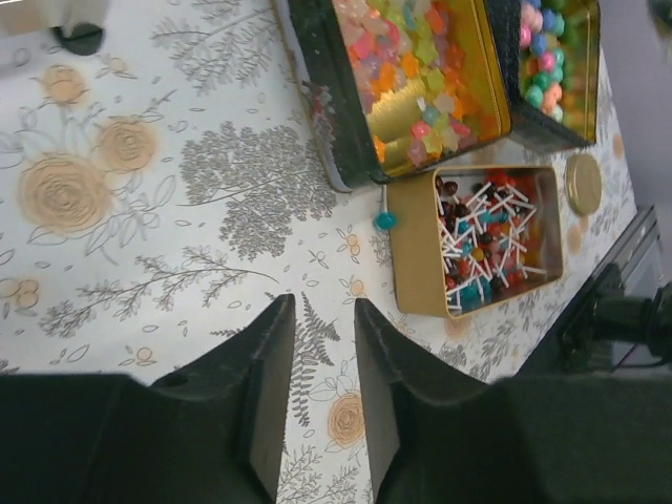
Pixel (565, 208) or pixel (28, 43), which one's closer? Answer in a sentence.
Between pixel (28, 43) and pixel (565, 208), the one closer to the camera is pixel (28, 43).
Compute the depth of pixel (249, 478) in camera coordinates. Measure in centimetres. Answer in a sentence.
From where the picture was taken, pixel (249, 478) is about 6.9 cm away.
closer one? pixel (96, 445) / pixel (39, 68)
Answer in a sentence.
Between pixel (96, 445) and pixel (39, 68), the one more in the foreground is pixel (96, 445).
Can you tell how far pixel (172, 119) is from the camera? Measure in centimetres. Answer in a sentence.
Along the camera's viewing axis, pixel (172, 119) is 23.8 cm out.
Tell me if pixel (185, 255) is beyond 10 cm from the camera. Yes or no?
Yes.
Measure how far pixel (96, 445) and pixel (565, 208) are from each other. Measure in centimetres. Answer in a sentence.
The Euclidean distance from pixel (96, 445) to pixel (565, 208) measures 59.1 cm.
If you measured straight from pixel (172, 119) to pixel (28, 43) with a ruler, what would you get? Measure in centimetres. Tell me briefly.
Straight-line distance, pixel (172, 119) to pixel (28, 43): 7.2 cm.
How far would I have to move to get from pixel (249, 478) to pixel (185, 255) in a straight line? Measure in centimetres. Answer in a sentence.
In the real scene, pixel (249, 478) and pixel (185, 255) are separated by 18.9 cm, point to point.
